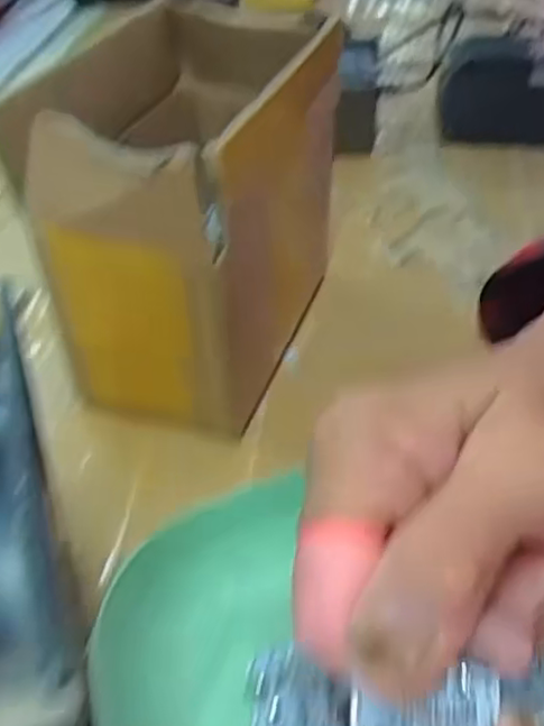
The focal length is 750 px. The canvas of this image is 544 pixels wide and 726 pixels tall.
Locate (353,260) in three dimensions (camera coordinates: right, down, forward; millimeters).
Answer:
(44, -54, 398)

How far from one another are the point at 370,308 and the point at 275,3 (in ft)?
1.38

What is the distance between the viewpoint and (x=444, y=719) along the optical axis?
148 mm

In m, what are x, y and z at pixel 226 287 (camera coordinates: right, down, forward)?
(-0.016, -0.026, 0.256)

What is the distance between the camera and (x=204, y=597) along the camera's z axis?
234mm

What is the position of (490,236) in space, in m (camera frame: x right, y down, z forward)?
(0.123, -0.071, 0.419)

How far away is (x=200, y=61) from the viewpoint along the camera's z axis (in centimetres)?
33.3

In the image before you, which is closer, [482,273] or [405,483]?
[405,483]

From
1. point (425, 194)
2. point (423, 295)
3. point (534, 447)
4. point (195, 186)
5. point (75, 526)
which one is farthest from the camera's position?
point (425, 194)

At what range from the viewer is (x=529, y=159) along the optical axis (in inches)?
18.70

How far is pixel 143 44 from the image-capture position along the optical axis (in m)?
0.30

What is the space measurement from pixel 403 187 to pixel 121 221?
10.10 inches

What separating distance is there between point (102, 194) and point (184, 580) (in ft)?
0.40

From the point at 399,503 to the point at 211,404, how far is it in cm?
14.1

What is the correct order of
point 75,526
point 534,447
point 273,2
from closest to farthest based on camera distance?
point 534,447
point 75,526
point 273,2

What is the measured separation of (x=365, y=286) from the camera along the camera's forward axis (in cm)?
38.4

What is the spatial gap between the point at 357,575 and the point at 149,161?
133 millimetres

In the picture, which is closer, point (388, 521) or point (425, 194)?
point (388, 521)

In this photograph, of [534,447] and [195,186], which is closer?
[534,447]

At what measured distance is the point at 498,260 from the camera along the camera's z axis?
0.40 metres

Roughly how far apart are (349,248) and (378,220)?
0.112ft

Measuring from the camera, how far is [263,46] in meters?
0.31

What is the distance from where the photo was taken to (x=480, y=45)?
1.549 ft
